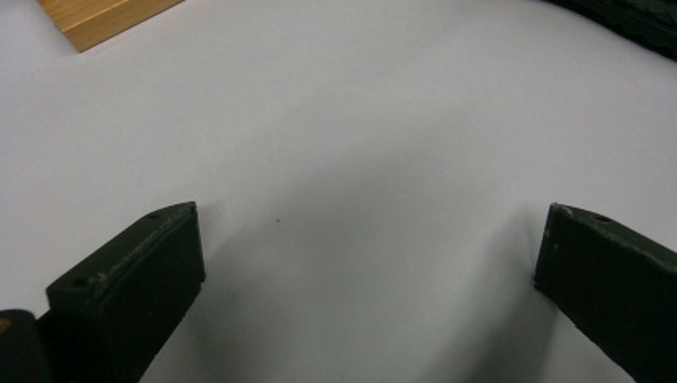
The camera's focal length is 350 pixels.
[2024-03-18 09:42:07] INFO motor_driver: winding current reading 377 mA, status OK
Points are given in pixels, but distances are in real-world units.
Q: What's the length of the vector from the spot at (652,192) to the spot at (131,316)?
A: about 0.151 metres
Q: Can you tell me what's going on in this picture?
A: A robot gripper's two dark jaws are held open over a mostly bare white surface, with parts of a wooden object and a dark object at the top corners.
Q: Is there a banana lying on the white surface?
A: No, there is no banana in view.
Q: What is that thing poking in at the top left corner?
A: It's the corner of a light brown object that looks like wood.
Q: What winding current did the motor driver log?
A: It logged a winding current of 377 mA.
